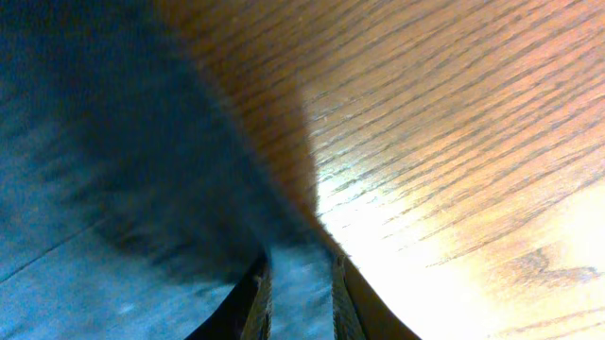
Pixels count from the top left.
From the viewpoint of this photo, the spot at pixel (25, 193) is 9.6 cm away.
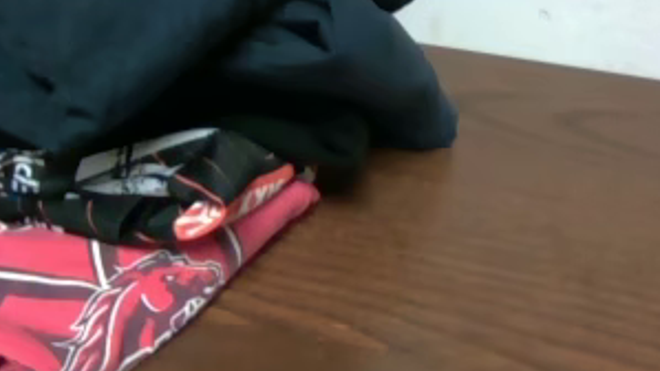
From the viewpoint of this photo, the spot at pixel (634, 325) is 34.2 cm away.
